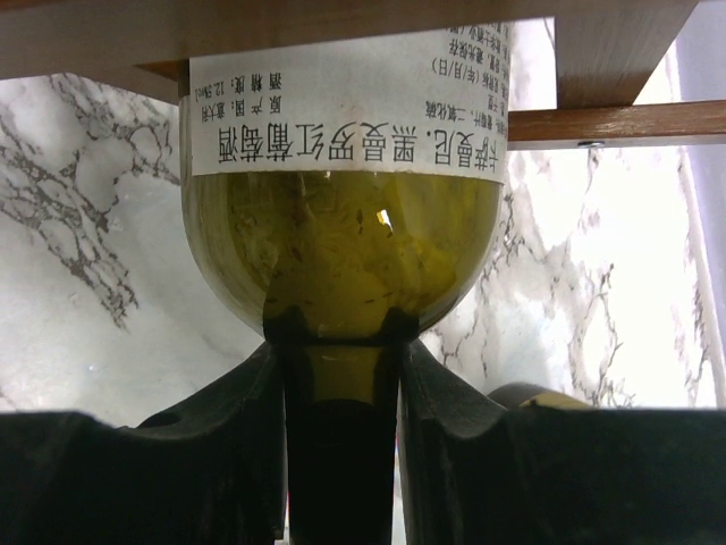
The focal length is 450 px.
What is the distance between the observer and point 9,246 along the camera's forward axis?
148 millimetres

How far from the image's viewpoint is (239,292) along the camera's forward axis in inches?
3.88

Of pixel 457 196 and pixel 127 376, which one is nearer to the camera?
pixel 457 196

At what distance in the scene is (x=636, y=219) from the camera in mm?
276

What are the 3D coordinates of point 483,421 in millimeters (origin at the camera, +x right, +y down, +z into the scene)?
(18, 23, 69)

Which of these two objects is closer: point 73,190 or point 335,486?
point 335,486

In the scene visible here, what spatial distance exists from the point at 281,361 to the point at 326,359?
0.014 meters

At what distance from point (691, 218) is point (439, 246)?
0.294 m

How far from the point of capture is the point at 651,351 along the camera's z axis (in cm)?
29.9

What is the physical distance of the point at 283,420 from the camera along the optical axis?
111mm

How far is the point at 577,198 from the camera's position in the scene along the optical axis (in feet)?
0.828

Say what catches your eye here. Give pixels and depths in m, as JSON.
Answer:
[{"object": "wine bottle", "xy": [340, 249], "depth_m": 0.087}, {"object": "wine rack", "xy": [601, 118], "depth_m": 0.121}]

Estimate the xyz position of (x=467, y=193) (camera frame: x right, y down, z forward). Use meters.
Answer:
(0.021, -0.017, 0.092)

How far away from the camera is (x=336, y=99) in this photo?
0.077 m

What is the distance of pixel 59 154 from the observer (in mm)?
150

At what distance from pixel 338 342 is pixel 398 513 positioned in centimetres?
17.2

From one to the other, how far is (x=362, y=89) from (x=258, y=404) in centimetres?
6.2

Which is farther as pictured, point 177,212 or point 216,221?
point 177,212
